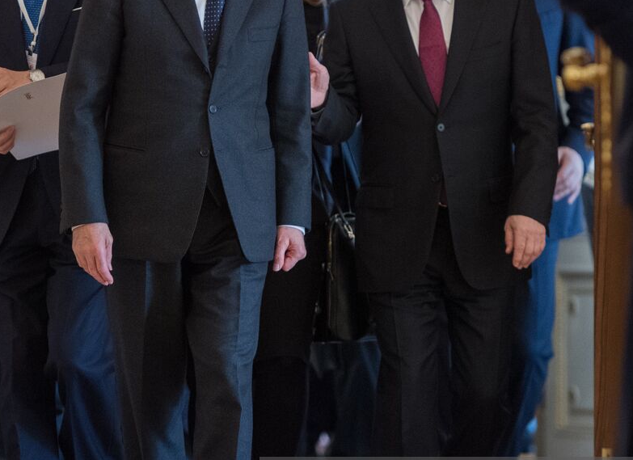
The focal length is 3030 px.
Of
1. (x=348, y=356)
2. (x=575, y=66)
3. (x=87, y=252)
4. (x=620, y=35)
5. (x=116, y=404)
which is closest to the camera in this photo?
(x=620, y=35)

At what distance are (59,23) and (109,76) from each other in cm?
91

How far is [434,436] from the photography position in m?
7.70

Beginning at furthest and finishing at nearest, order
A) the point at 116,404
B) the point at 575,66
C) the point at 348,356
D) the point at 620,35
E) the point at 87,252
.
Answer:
the point at 348,356
the point at 116,404
the point at 87,252
the point at 575,66
the point at 620,35

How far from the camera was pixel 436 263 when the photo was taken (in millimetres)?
7708

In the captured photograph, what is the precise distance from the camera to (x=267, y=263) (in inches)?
282

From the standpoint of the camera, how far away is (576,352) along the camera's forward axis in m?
12.1

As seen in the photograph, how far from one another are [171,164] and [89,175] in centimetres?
20

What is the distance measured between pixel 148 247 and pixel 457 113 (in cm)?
110

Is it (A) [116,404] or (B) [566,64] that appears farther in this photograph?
(A) [116,404]

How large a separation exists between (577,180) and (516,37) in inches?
43.1

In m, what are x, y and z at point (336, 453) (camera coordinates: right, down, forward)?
(0.07, 0.79, 10.66)

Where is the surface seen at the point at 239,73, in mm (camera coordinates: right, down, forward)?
(-179, -367, 7071)

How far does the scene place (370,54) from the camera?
7912mm

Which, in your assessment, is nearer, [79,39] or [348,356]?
[79,39]

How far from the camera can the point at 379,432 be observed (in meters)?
7.80

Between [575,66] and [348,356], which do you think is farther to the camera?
[348,356]

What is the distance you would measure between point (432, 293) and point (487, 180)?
330 millimetres

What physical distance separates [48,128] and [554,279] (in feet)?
6.58

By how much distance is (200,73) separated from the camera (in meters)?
7.03

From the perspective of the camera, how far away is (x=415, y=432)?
7653 millimetres

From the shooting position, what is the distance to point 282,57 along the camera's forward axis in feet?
23.7

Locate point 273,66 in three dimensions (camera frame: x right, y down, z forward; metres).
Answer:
(-0.10, -0.39, 7.27)
